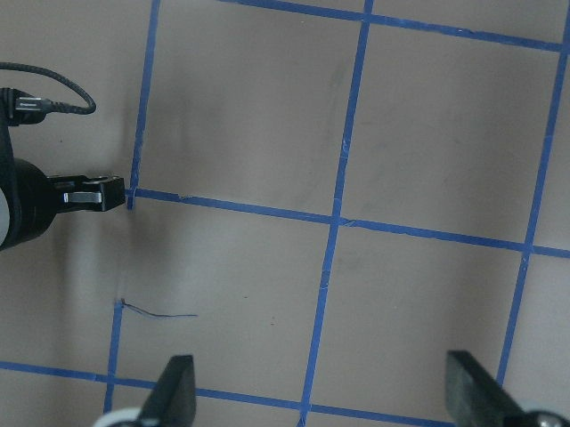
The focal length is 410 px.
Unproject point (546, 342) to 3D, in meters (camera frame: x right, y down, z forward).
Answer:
(0.325, 0.161, 0.517)

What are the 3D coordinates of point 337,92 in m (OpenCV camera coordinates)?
(0.060, -0.143, 0.489)

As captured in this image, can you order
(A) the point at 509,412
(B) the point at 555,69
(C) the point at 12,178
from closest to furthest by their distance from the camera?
1. (A) the point at 509,412
2. (C) the point at 12,178
3. (B) the point at 555,69

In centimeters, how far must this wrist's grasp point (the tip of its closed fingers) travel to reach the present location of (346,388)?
40.1

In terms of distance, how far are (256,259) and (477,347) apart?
0.975ft

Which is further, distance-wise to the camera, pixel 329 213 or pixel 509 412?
pixel 329 213

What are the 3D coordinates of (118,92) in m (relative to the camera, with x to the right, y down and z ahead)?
(-0.199, -0.142, 0.488)

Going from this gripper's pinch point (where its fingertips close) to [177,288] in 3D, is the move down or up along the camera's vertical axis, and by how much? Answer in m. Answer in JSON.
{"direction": "down", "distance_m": 0.035}

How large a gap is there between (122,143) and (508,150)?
0.46 m

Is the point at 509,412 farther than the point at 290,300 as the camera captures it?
No

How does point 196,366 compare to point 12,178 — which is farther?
point 196,366

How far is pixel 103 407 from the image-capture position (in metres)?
0.52

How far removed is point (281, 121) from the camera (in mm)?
492

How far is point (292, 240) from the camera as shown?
0.51m

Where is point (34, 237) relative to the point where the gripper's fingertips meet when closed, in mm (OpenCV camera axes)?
(-234, -37, 203)

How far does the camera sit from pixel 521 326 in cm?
51.5

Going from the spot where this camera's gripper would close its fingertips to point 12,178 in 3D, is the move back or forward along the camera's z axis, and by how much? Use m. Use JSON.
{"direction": "forward", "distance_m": 0.160}

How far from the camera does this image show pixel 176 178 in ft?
1.63

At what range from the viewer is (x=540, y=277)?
0.51 meters

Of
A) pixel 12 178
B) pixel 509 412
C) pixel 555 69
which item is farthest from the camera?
pixel 555 69

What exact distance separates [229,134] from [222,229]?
0.12 metres

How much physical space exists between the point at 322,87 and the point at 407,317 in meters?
0.30

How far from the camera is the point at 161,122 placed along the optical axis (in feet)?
1.61

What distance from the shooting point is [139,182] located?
0.50m

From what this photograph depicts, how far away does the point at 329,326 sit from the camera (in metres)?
0.51

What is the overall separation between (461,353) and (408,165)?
380 millimetres

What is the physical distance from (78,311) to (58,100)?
0.844 feet
